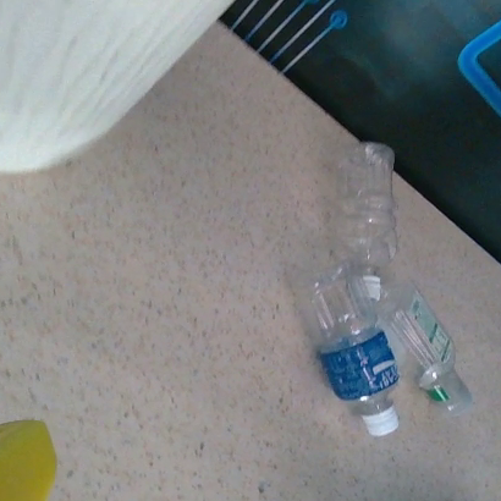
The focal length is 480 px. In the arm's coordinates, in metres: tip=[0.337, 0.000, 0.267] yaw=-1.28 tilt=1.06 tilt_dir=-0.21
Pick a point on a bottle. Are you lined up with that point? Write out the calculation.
Bottle: at (335, 304)
Spot straight below the gripper: (3, 461)
Error right in the image ≈ 0.218 m
Error up in the image ≈ 0.131 m
Image right, in the arm's axes = (cos(yaw), sin(yaw)) = (cos(-1.28), sin(-1.28)) = (0.287, -0.958)
Image up, in the arm's axes = (-sin(yaw), cos(yaw)) = (0.958, 0.287)
Move = error right * image right + error up * image up = 0.218 * (0.287, -0.958) + 0.131 * (0.958, 0.287) = (0.188, -0.171) m
New position = tip + move = (0.337, 0.000) + (0.188, -0.171) = (0.525, -0.171) m
Length of the move = sqrt(0.188^2 + (-0.171)^2) = 0.254 m
Lined up (within 0.02 m)? 0.254 >= 0.02, so no
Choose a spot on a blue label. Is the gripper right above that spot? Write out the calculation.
Blue label: at (359, 370)
Spot straight below the gripper: (3, 461)
Error right in the image ≈ 0.250 m
Error up in the image ≈ 0.079 m
Image right, in the arm's axes = (cos(yaw), sin(yaw)) = (cos(-1.28), sin(-1.28)) = (0.287, -0.958)
Image up, in the arm's axes = (-sin(yaw), cos(yaw)) = (0.958, 0.287)
Move = error right * image right + error up * image up = 0.250 * (0.287, -0.958) + 0.079 * (0.958, 0.287) = (0.147, -0.217) m
New position = tip + move = (0.337, 0.000) + (0.147, -0.217) = (0.484, -0.217) m
Length of the move = sqrt(0.147^2 + (-0.217)^2) = 0.262 m
Lined up (within 0.02 m)? 0.262 >= 0.02, so no
